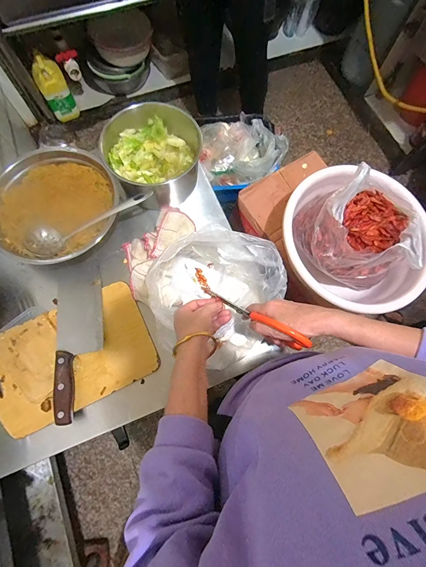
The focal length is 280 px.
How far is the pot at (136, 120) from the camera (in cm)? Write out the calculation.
Edge pixels: (151, 102), (151, 210)
Physical span ~ 22.9 cm
Span in the image = 210 - 102 = 108 px
Distance = focal length * physical span / span in the image = 280 * 22.9 / 108 = 59.4 cm
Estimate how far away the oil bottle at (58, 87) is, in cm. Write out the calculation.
Edge pixels: (34, 53), (73, 119)
Physical span ~ 40.1 cm
Span in the image = sqrt((73 - 34)**2 + (119 - 53)**2) = 77 px
Distance = focal length * physical span / span in the image = 280 * 40.1 / 77 = 145.8 cm
